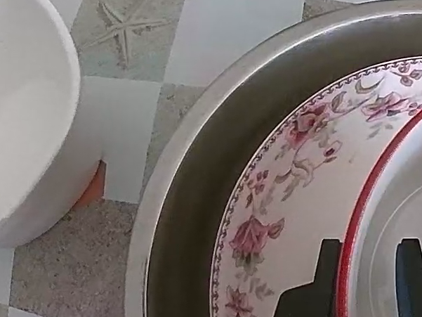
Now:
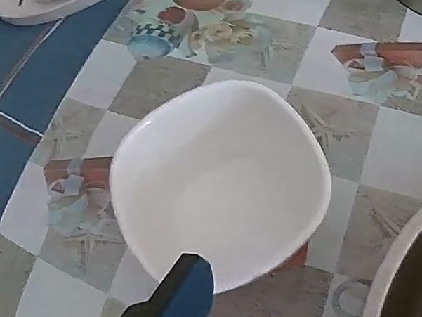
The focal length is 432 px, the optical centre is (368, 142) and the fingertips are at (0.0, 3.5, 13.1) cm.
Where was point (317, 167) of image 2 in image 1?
[66, 62]
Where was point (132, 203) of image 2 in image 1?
out of view
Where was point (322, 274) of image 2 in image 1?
[124, 207]
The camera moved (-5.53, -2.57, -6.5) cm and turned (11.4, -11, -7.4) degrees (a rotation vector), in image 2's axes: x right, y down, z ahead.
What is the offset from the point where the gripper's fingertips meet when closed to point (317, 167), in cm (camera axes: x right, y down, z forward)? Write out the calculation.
Same point in image 1: (66, 62)
Lens distortion: too large to triangulate
Depth by eye ≈ 21.6 cm
Right of the camera = (x − centre x) × depth / focal length = (317 − 368) × 21.6 / 432 = -2.6 cm
Down from the camera = (y − centre y) × depth / focal length = (167 − 142) × 21.6 / 432 = 1.2 cm
From the fingertips = (right, down, depth) − fingertips = (-2.6, 1.2, 21.6) − (0.0, 3.5, 13.1) = (-2.6, -2.3, 8.5) cm
If I closed now, would that point be between the fingertips? no
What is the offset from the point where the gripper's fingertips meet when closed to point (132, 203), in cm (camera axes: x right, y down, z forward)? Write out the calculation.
Same point in image 1: out of view, so can't triangulate
Depth by eye ≈ 20.2 cm
Right of the camera ≈ -12.5 cm
Down from the camera ≈ 3.2 cm
From the fingertips = (right, down, depth) − fingertips = (-12.5, 3.2, 20.2) − (0.0, 3.5, 13.1) = (-12.5, -0.3, 7.1) cm
If I closed now, would that point be between the fingertips? no
